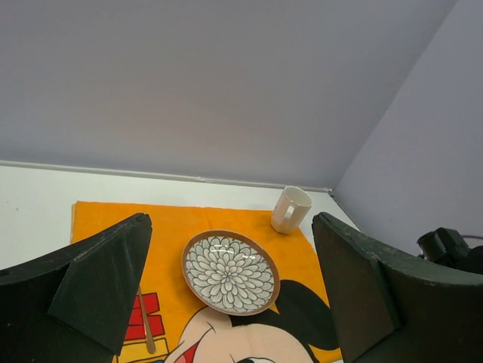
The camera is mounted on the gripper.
What distance separates the plate from the camera, in centimeters?
Roughly 60.5 cm from the viewpoint.
With the gripper opened to 10 cm, will the cup fit between the fingers? (yes/no)
Yes.
Which is closest to the camera between the cup and the orange placemat?
It's the orange placemat.
how long the cup is, in centimeters?
12.7 cm end to end.
